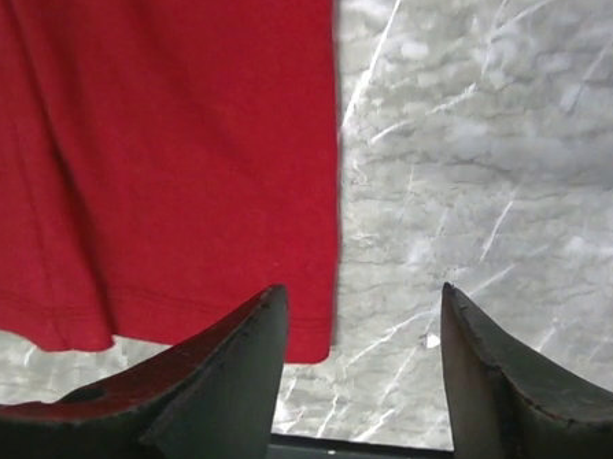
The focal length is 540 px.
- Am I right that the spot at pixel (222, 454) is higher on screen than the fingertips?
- No.
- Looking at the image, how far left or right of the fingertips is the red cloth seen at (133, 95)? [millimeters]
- 92mm left, more or less.
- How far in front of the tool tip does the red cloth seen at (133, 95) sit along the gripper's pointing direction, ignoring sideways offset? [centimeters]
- 9.4cm more.
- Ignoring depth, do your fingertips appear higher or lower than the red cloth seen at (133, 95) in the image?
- The fingertips are lower in the image.
